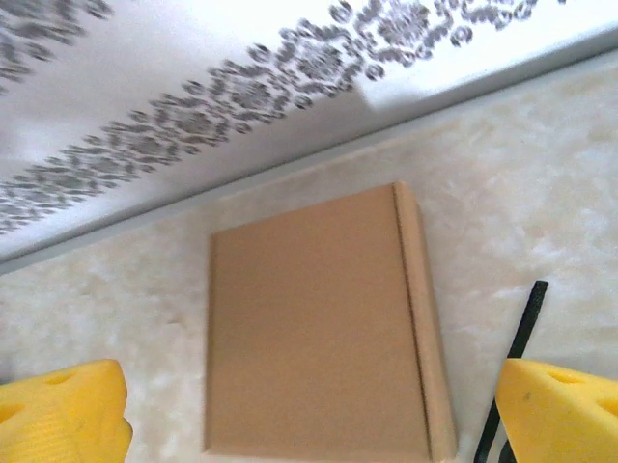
To be level with the box at <314, 328>, the gripper must still advance 11 cm.
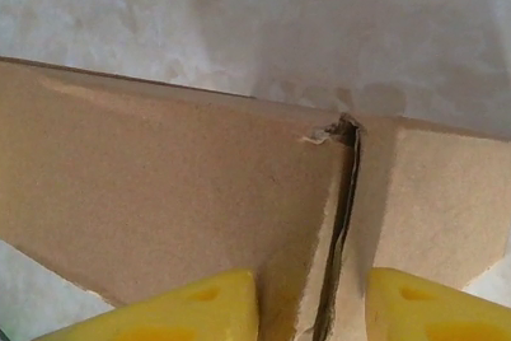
To be level with the box at <158, 176>, the gripper must still advance 3 cm.
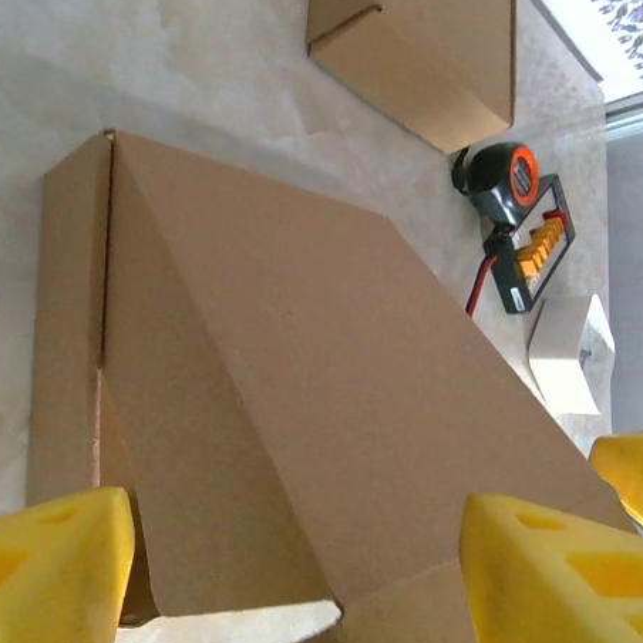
To be level with the tape measure at <504, 182>, the gripper must still advance 34 cm.
